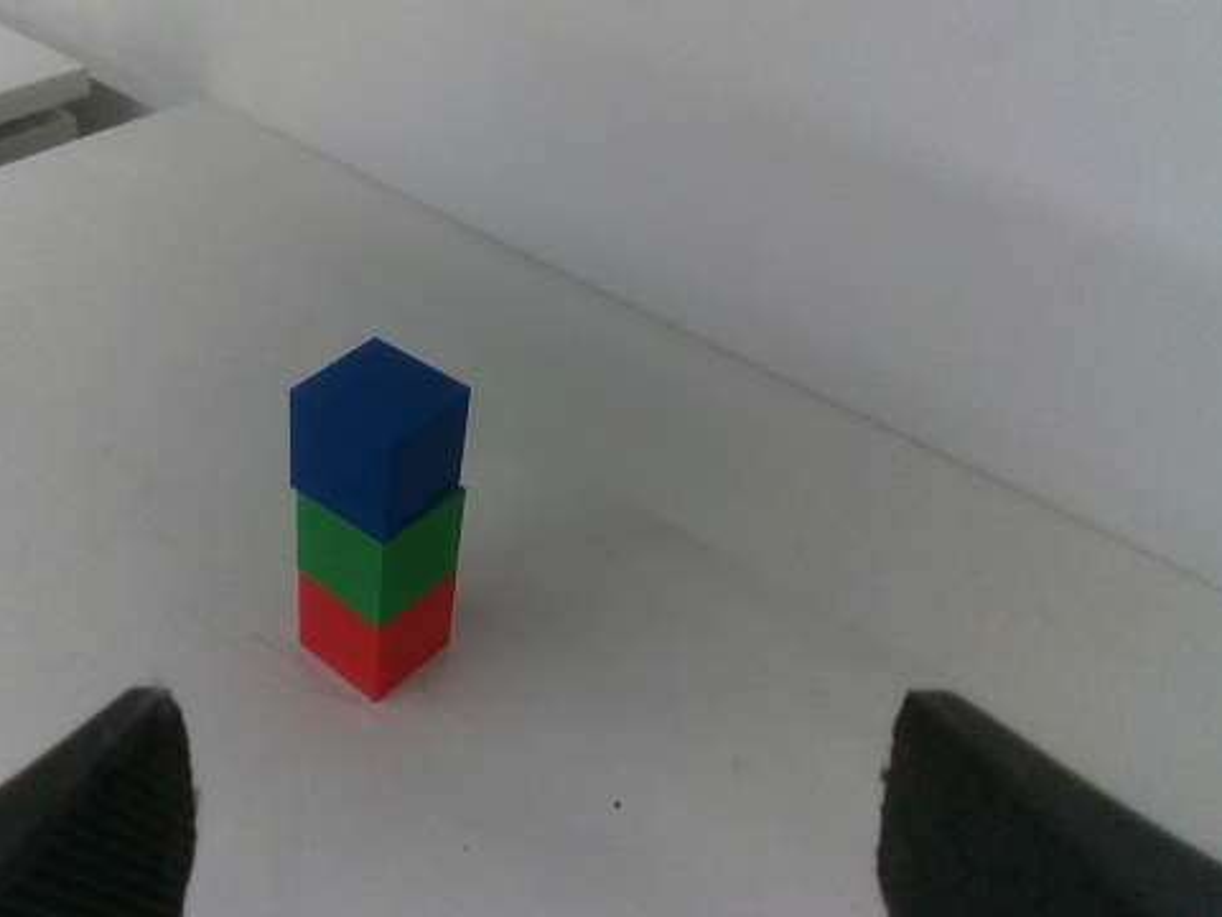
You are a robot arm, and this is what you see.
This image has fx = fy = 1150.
- If this photo were cropped to just its left half, would most of the blue cube seen at x=378, y=408 survive the crop?
= yes
- If only the right half of the picture were kept, would the green cube seen at x=378, y=574 be cropped out?
= yes
